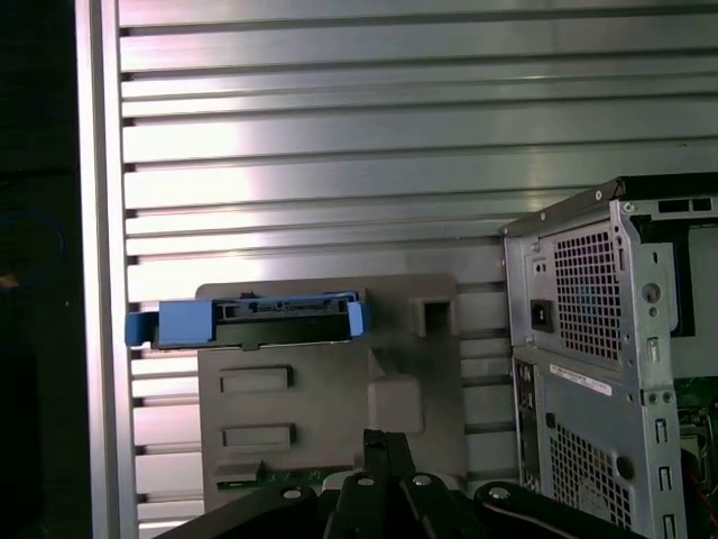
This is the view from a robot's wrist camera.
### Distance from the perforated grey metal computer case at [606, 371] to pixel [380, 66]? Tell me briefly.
About 298 mm apart.

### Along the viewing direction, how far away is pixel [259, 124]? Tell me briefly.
381 mm, roughly.

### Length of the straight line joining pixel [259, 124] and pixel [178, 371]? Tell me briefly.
221 mm

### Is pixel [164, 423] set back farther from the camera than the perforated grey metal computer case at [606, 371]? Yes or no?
Yes.

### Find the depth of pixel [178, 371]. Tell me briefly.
Roughly 371 mm.

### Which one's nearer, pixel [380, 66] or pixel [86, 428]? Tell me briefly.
The nearer one is pixel [380, 66].

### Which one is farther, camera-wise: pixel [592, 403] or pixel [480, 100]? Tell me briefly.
Farther: pixel [480, 100]

